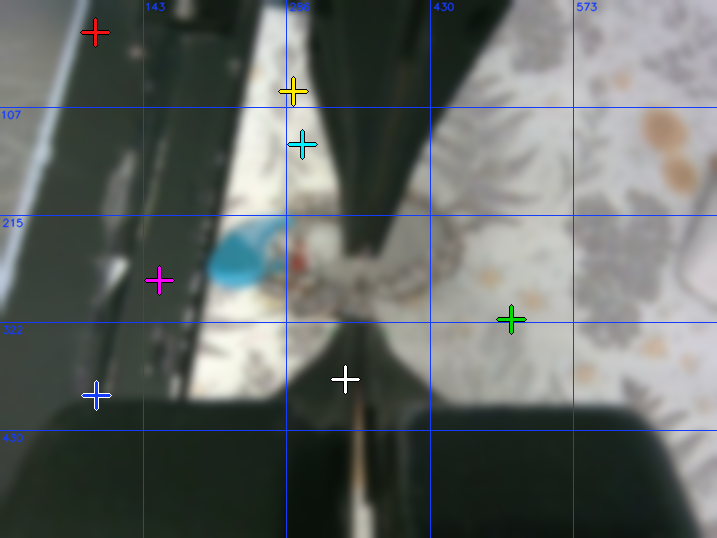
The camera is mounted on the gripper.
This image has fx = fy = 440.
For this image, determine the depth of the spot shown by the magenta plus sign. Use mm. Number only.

297

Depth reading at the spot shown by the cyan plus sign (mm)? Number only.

327

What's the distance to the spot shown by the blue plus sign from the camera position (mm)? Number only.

278

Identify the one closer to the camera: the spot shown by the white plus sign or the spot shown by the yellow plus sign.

spot shown by the white plus sign

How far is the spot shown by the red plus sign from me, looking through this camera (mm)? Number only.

331

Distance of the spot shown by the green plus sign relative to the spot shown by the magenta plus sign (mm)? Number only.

244

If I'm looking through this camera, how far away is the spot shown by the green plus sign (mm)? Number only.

309

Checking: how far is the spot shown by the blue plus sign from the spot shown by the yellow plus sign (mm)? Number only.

251

